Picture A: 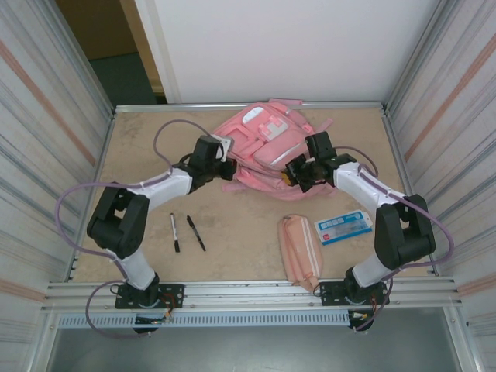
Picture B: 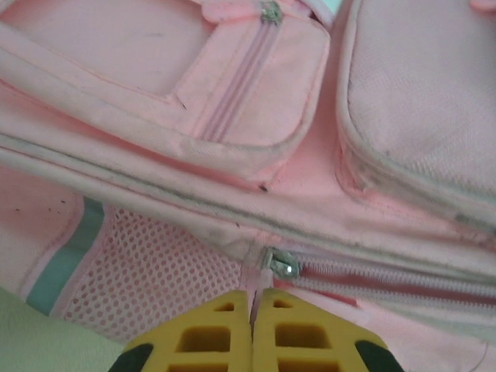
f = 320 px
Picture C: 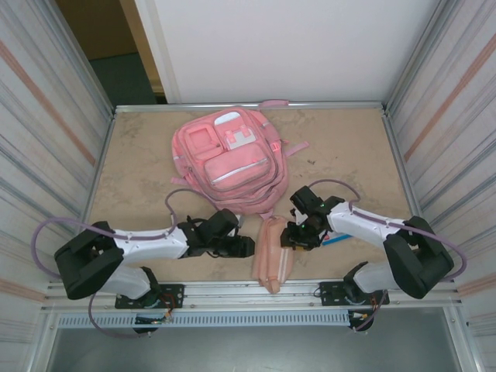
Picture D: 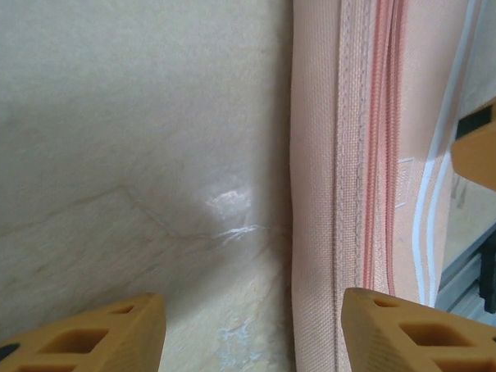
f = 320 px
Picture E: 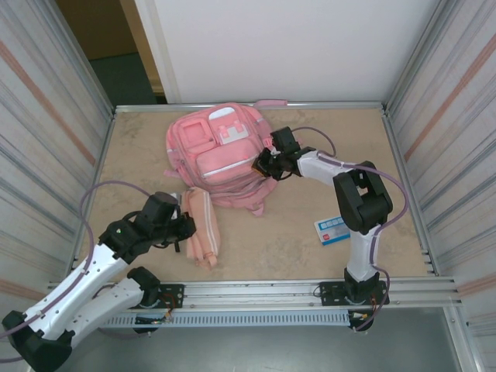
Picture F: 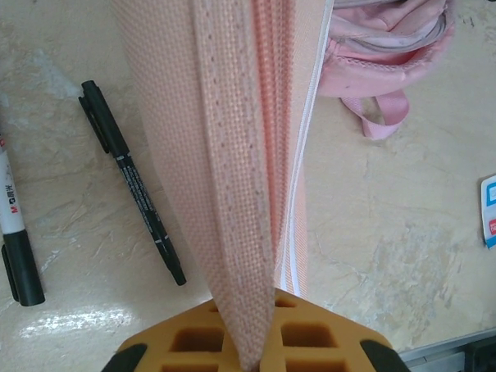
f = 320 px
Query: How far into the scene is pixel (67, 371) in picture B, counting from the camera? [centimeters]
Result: 14.9
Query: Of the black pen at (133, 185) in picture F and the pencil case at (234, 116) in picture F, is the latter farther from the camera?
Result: no
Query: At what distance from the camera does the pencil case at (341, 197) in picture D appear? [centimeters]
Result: 11.1
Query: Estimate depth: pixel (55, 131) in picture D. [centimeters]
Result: 7.5
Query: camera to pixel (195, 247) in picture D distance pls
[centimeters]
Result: 10.3
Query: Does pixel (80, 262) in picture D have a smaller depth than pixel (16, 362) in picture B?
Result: yes
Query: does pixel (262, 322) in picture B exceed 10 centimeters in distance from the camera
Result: no
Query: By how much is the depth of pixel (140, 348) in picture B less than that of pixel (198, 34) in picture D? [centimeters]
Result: 2.8
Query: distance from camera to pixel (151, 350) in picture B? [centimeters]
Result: 6.2
